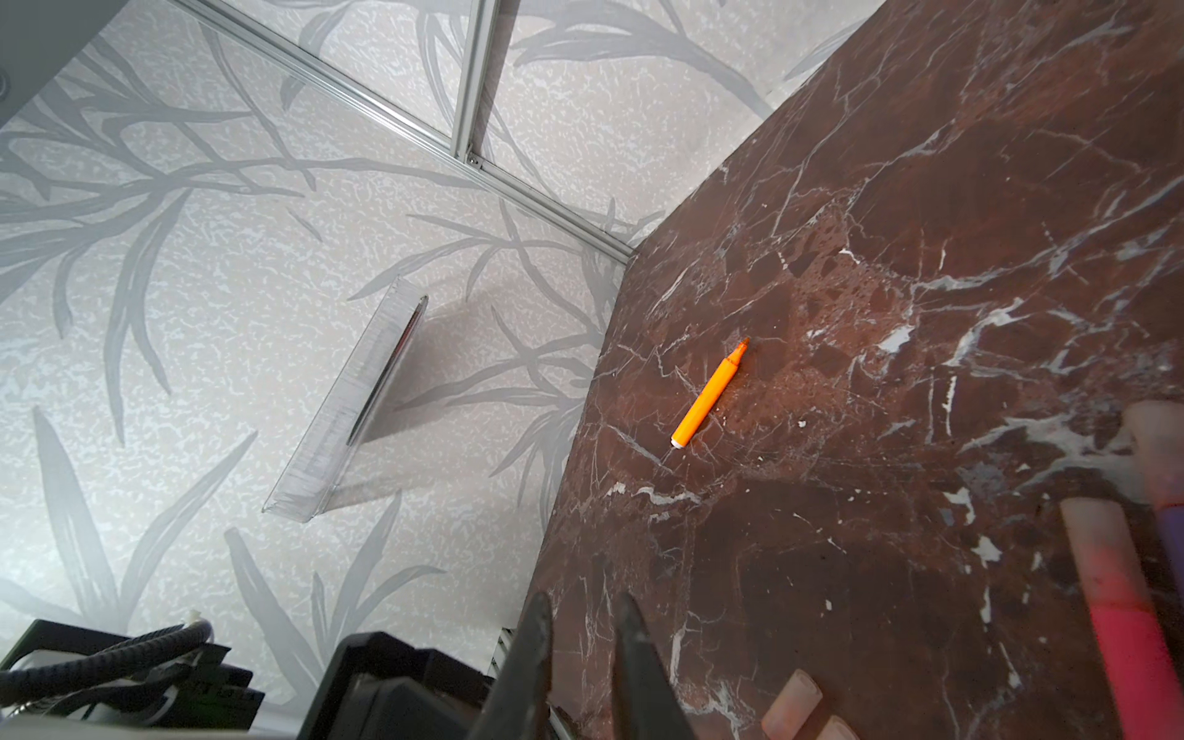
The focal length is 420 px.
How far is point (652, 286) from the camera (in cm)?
69.0
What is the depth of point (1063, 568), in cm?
16.5
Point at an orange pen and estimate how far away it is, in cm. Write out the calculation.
Position in the image: (729, 365)
Edge pixels: (674, 446), (748, 337)
Apparent size = √((748 − 674)² + (446 − 337)²) = 132 px
True size ≈ 12.3 cm
Depth = focal length × true size ÷ apparent size = 420 × 12.3 ÷ 132 = 39.1 cm
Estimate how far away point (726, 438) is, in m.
0.377
